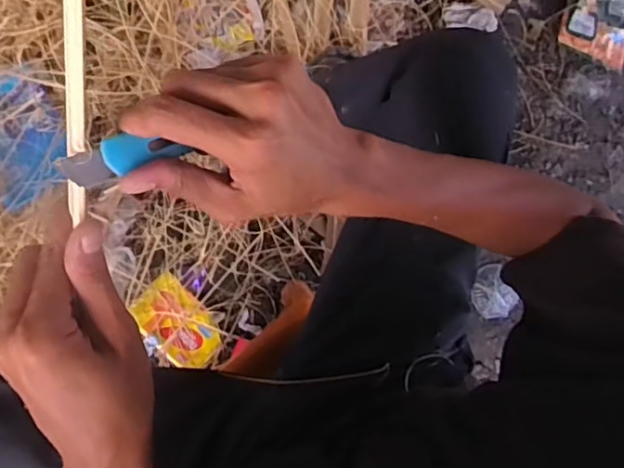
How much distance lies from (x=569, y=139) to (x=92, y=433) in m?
0.960

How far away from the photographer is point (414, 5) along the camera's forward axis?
1050 mm

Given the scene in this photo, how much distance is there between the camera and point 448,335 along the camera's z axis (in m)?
0.594

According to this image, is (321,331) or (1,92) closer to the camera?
(321,331)

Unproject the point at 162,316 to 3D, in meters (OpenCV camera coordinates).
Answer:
(-0.235, 0.130, 0.943)

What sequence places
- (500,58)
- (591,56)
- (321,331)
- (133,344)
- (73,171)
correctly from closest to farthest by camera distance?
(73,171), (133,344), (500,58), (321,331), (591,56)

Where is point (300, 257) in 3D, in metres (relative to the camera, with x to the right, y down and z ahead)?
(-0.019, 0.039, 0.993)

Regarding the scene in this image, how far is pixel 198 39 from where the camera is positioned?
95.9 cm

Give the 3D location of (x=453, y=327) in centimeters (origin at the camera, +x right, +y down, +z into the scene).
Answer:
(14.1, 9.3, 59.6)

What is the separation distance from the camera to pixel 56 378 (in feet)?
0.996

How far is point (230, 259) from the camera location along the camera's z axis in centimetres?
96.5

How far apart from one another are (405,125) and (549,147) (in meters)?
0.582

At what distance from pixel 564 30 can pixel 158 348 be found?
34.72 inches

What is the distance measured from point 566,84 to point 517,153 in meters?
0.151

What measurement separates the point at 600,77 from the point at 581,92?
0.046m

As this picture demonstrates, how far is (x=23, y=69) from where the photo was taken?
2.928ft

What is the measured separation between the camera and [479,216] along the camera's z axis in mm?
441

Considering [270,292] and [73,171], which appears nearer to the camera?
[73,171]

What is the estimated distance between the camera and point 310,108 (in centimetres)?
33.9

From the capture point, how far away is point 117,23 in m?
0.930

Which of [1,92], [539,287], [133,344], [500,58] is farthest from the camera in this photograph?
[1,92]

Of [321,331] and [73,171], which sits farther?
[321,331]

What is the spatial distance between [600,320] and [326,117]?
0.702 feet
